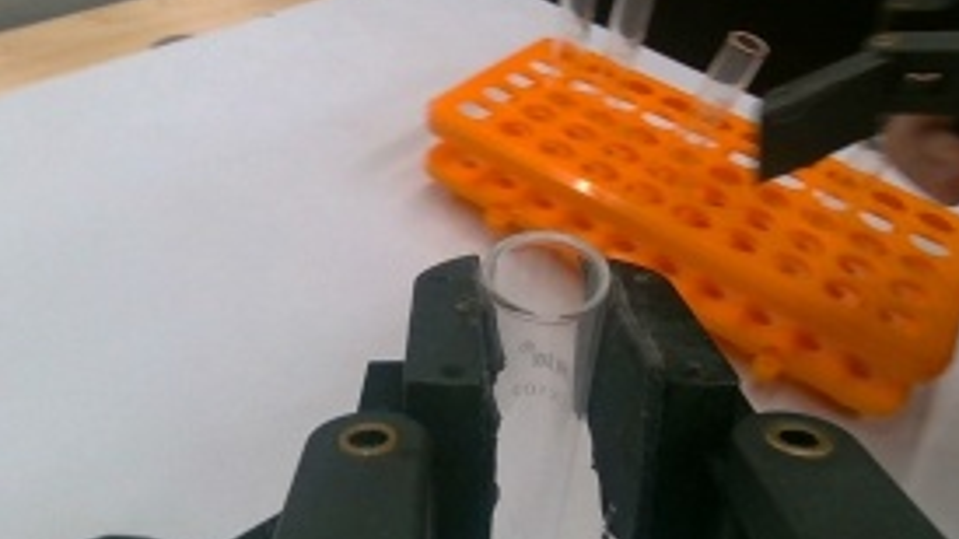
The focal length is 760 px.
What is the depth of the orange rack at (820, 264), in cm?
31.9
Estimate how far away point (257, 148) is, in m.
0.393
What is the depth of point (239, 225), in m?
0.348
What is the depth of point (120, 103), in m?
0.403
